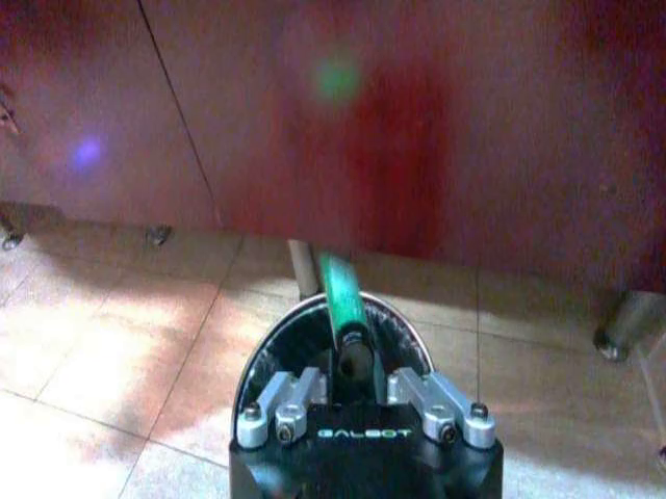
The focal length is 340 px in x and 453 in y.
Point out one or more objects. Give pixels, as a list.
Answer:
- dark green bar (339, 293)

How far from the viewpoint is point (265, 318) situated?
2.638 feet
